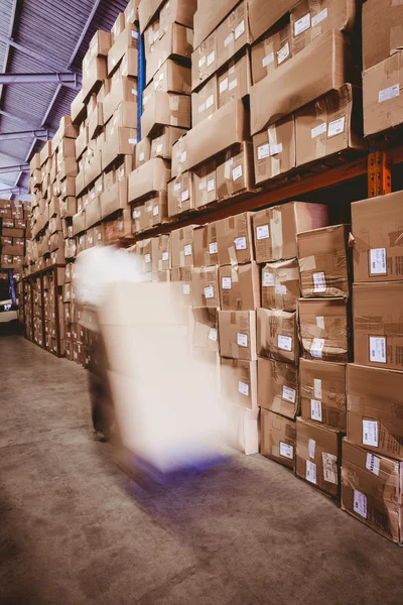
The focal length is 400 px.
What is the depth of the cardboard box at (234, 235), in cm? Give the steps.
Opposite edges: (235, 214), (235, 264)
Real size ≈ 33.4 cm
Apparent size = 264 - 214 = 50 px
Distance from the camera = focal length × real size / apparent size = 400 × 33.4 / 50 = 267.2 cm
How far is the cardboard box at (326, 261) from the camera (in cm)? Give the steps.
Opposite edges: (323, 227), (323, 297)
Real size ≈ 36.4 cm
Apparent size = 297 - 227 = 70 px
Distance from the camera = focal length × real size / apparent size = 400 × 36.4 / 70 = 208.0 cm
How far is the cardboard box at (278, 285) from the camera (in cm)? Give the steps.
Opposite edges: (282, 261), (282, 310)
Real size ≈ 29.8 cm
Apparent size = 310 - 261 = 49 px
Distance from the camera = focal length × real size / apparent size = 400 × 29.8 / 49 = 243.3 cm
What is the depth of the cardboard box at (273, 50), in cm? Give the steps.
Opposite edges: (289, 23), (252, 84)
Real size ≈ 42.3 cm
Apparent size = √((289 - 252)² + (84 - 23)²) = 71 px
Distance from the camera = focal length × real size / apparent size = 400 × 42.3 / 71 = 238.3 cm
